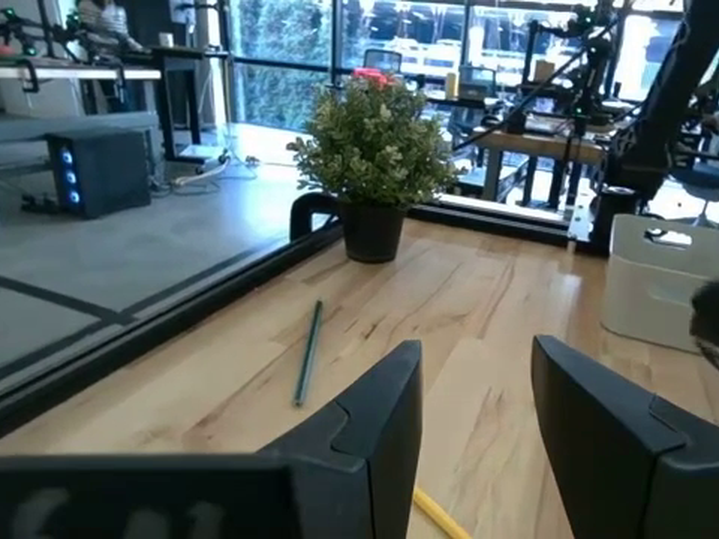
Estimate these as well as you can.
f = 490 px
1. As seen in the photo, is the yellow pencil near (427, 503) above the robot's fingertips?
no
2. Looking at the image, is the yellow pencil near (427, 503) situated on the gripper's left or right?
left
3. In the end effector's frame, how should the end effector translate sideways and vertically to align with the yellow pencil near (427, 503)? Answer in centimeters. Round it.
1 cm left and 17 cm down
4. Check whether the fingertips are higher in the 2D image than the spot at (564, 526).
yes
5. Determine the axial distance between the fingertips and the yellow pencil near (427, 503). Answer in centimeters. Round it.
13 cm
